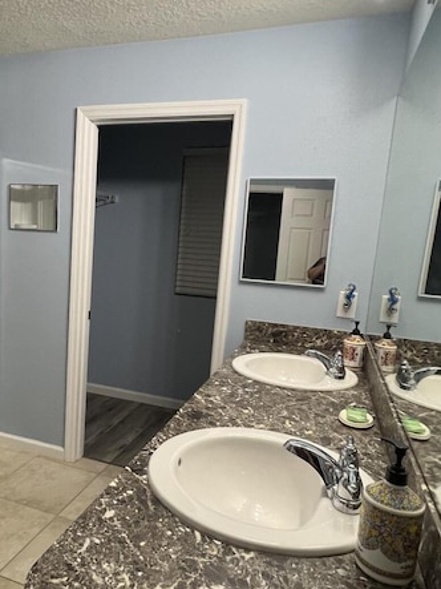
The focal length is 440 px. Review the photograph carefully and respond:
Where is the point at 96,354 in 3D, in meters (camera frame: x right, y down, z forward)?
(-1.11, 0.53, 3.69)

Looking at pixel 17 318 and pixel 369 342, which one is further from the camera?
pixel 17 318

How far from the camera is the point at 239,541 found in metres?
0.72

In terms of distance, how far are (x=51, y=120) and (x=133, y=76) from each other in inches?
20.2

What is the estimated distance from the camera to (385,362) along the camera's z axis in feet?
4.71

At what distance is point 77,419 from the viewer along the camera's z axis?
2.50m

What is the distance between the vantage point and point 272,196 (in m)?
2.15

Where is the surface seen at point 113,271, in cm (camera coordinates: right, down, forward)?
(-93, -18, 360)

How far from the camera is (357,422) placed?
1248 millimetres

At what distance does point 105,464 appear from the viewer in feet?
8.33

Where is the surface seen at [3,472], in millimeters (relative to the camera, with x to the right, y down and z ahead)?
(-1249, 1023, 2291)

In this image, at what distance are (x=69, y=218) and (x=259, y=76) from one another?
1187 mm

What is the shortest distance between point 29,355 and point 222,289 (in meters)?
1.25

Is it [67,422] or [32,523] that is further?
[67,422]

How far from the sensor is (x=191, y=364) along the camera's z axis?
3509 mm

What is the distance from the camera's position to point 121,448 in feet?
9.07

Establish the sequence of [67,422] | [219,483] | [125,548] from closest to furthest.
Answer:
[125,548] < [219,483] < [67,422]

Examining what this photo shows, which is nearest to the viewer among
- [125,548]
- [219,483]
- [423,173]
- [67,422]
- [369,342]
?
[125,548]

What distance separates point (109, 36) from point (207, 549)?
2.29m

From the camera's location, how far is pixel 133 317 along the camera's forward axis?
3594 mm

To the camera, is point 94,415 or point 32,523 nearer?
point 32,523

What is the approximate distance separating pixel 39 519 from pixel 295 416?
1452 mm

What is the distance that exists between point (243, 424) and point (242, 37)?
1.80 metres
